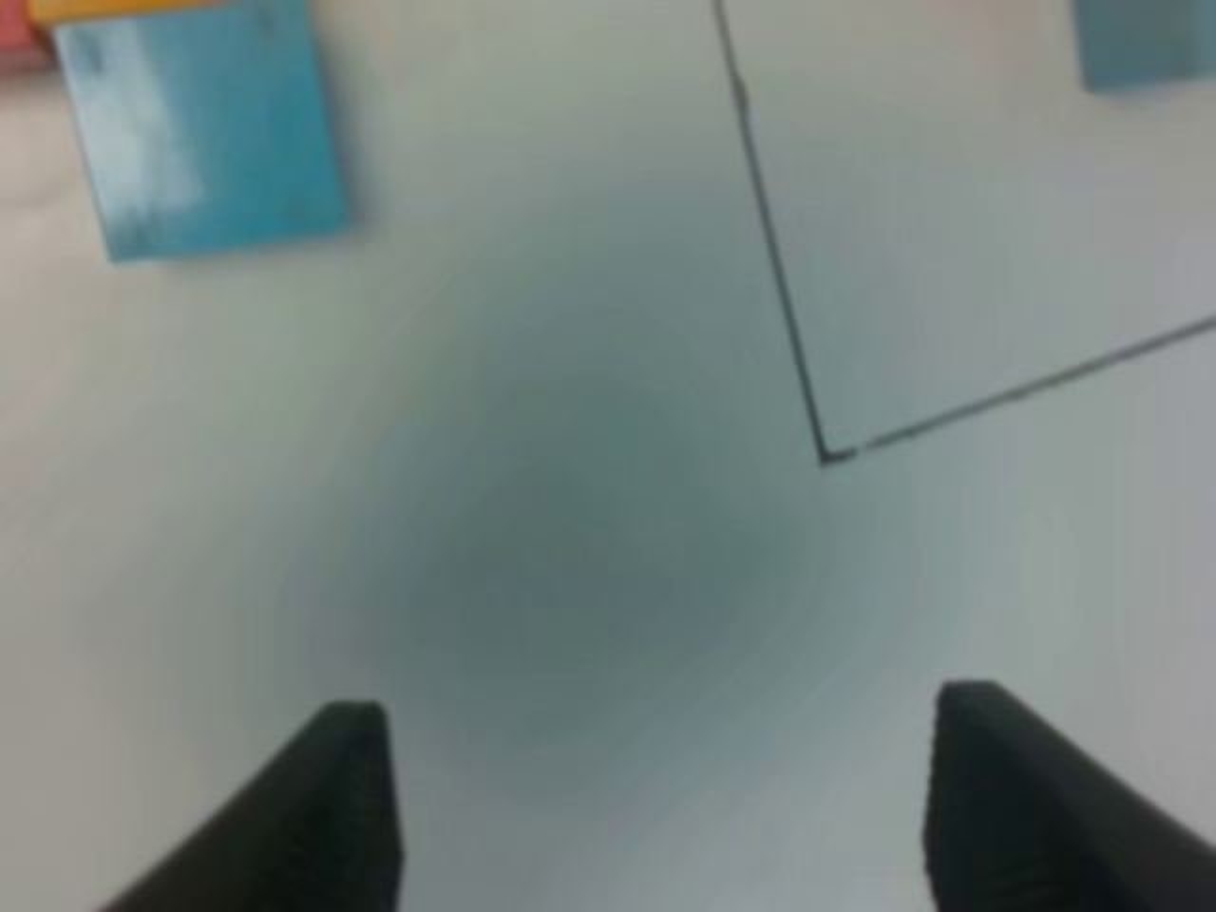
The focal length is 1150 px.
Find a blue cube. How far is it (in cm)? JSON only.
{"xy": [200, 124], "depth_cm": 20.0}
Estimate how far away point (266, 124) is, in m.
0.20
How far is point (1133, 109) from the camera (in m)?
0.29
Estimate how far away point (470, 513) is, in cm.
26.9
